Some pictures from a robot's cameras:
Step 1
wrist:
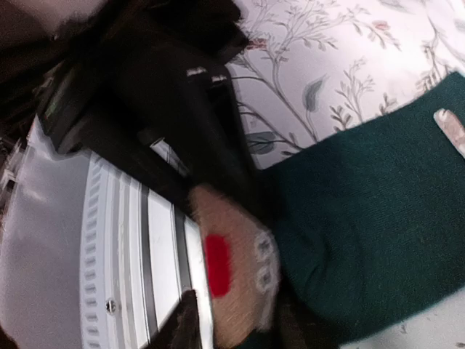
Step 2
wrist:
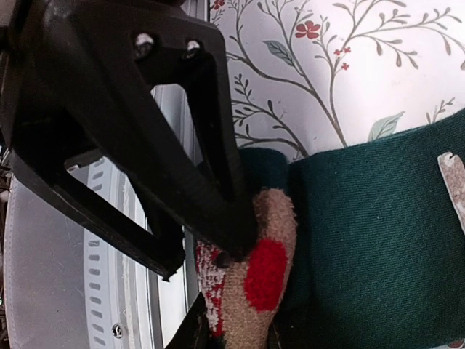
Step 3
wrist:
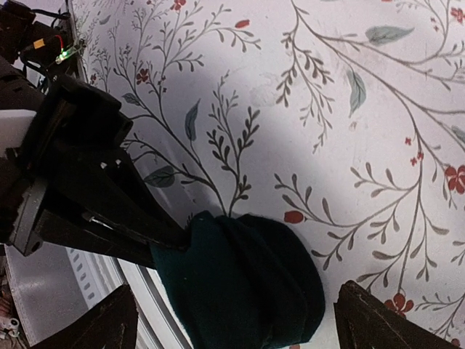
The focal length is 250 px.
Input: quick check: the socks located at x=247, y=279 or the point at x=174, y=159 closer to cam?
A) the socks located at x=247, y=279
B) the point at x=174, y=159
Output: A)
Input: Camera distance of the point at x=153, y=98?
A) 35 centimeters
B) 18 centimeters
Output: B)
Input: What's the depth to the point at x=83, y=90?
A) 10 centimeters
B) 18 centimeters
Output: A)
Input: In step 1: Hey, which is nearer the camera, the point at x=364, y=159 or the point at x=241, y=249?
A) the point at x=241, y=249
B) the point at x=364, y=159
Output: A)
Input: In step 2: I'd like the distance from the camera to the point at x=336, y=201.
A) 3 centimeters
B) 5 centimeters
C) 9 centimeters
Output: C)
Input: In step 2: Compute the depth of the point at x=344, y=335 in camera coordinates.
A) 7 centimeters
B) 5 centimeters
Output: A)
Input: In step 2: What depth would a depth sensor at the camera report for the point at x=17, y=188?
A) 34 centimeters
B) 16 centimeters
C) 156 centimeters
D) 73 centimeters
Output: A)
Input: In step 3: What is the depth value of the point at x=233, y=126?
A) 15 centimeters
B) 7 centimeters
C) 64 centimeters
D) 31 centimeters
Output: A)
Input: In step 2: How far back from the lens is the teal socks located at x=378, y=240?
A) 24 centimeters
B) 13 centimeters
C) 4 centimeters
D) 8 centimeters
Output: D)
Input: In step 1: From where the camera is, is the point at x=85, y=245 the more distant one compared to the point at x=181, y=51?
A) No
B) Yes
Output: B)
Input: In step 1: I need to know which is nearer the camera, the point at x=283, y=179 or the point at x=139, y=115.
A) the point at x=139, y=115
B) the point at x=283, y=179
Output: A)
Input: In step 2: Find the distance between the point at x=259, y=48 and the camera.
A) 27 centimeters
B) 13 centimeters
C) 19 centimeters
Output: B)
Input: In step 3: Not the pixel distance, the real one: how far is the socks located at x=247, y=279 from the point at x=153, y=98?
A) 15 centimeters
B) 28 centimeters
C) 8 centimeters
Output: A)
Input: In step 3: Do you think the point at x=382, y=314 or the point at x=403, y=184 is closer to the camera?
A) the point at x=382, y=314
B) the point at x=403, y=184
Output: A)
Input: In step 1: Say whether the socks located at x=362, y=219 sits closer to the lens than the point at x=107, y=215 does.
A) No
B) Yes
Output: B)
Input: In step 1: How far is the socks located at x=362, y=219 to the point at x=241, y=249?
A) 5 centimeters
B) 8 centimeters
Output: A)
